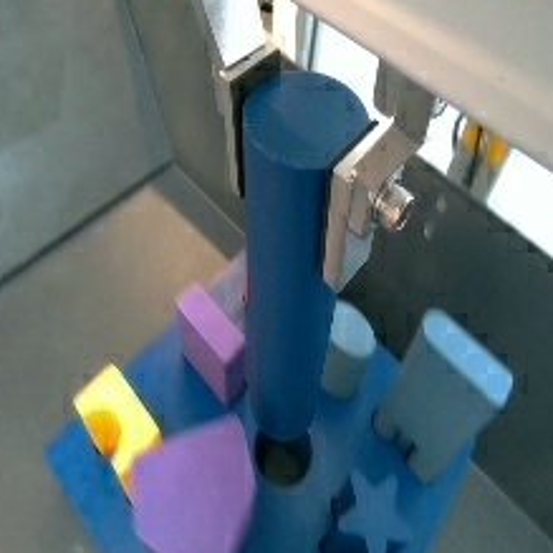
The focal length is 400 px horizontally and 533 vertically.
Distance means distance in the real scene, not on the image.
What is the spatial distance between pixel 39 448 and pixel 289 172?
1.012 ft

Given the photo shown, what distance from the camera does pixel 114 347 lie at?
0.367 m

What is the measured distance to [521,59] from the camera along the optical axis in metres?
0.062

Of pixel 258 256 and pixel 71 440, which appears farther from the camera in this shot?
pixel 71 440

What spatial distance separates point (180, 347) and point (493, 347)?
250mm

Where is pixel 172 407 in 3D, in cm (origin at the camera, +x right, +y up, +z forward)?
(-7.8, -7.4, 29.3)

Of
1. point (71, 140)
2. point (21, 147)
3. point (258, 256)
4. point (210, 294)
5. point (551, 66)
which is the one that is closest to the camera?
point (551, 66)

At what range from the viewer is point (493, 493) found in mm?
334

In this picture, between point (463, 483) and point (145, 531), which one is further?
point (463, 483)

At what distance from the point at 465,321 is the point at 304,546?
0.183 meters

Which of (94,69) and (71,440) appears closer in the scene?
(71,440)

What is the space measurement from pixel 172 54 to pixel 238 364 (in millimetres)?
305

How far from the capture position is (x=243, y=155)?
0.146 m

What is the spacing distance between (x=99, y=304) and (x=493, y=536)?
1.272ft

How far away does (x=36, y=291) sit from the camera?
38.7 cm

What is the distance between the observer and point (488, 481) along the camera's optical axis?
33.9 cm

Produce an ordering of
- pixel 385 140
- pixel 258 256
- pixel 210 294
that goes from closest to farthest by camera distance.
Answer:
1. pixel 385 140
2. pixel 258 256
3. pixel 210 294

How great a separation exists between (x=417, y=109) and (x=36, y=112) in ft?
1.412

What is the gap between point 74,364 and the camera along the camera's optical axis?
0.355 meters

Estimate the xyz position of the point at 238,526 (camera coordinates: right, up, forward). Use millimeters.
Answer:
(-16, -81, 166)

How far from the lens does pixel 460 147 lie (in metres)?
0.329

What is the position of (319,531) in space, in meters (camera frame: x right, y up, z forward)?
(0.029, -0.130, 0.262)

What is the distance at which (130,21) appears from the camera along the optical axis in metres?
0.471
